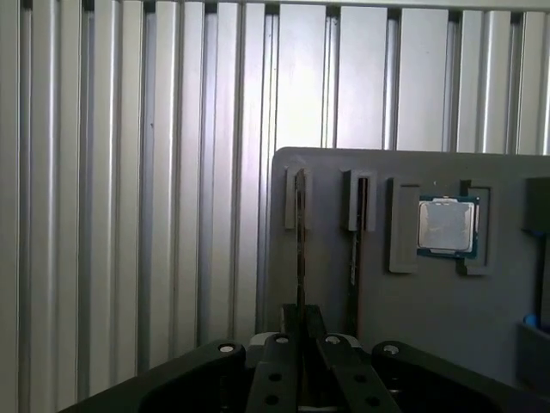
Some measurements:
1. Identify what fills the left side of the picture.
It is a silver metal surface with long parallel ridges and grooves.
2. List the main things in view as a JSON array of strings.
["ridged silver metal surface", "grey holder plate", "square computer processor", "thin upright boards in slots", "black gripper"]
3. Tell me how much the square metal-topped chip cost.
Can't tell from the photo.
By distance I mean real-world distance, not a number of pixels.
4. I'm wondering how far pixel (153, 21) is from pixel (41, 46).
0.074 m
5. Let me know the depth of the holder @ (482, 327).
0.213 m
